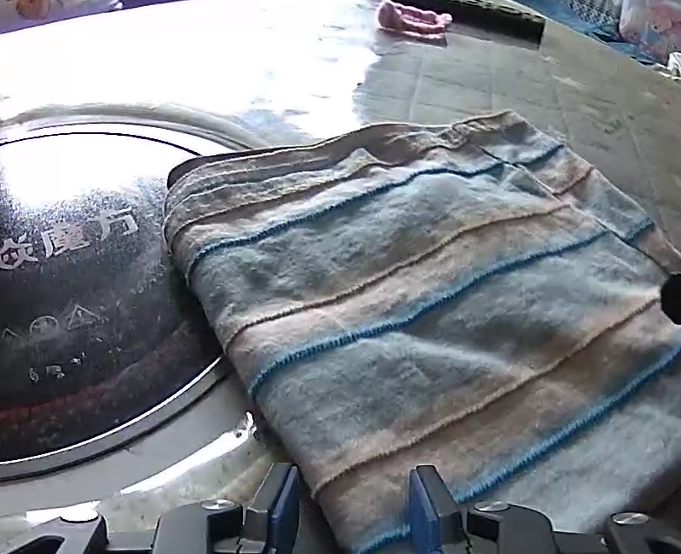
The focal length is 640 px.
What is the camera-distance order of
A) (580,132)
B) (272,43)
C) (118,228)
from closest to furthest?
(118,228) → (580,132) → (272,43)

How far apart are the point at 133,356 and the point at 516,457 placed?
13.5 cm

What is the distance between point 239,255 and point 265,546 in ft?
0.47

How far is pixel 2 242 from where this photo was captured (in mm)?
261

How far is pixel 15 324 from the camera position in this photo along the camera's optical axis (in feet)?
0.73

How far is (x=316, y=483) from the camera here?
16.8 cm

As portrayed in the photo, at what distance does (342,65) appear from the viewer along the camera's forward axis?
0.46m

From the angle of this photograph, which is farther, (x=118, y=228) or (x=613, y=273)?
(x=118, y=228)

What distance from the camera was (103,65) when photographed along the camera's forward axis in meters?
0.43

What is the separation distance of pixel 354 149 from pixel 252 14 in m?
0.32

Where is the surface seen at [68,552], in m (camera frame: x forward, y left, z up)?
(0.079, 0.040, -0.039)

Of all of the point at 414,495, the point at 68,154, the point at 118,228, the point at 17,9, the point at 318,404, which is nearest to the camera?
the point at 414,495

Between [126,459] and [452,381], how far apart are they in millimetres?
104

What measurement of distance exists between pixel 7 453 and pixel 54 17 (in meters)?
1.40

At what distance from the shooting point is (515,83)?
47.5cm

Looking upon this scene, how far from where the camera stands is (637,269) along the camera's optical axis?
24.6 centimetres

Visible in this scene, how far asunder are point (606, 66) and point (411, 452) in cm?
53.2

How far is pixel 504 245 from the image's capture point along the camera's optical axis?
238 mm

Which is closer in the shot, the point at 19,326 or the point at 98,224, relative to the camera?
the point at 19,326

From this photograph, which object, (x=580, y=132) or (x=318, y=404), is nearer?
(x=318, y=404)

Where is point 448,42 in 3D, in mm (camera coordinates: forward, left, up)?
(538, -96, 212)

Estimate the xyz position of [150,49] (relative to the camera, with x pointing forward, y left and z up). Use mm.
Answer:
(453, 146, 176)

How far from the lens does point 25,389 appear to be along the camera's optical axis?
0.651 ft
